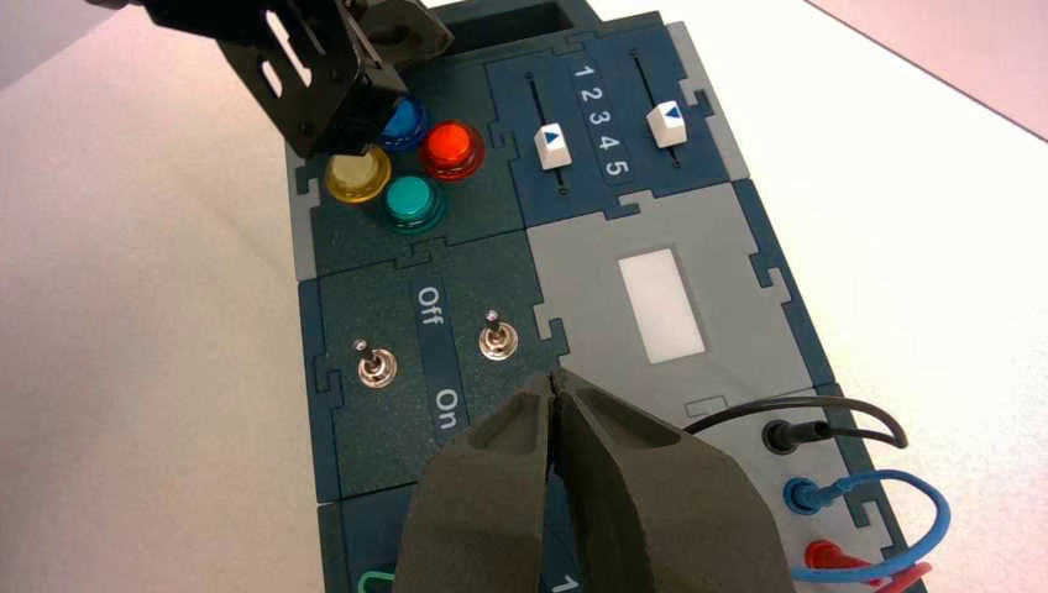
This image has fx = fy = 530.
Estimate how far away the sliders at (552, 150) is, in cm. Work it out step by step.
Actual span ≈ 2.1 cm
Edge pixels: (545, 124), (558, 167)
Span in the image = √((558 − 545)² + (167 − 124)²) = 45 px
Depth = focal length × actual span / span in the image = 530 × 2.1 / 45 = 24.7 cm
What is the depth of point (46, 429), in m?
0.32
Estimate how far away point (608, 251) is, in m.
0.24
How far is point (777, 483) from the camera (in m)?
0.21
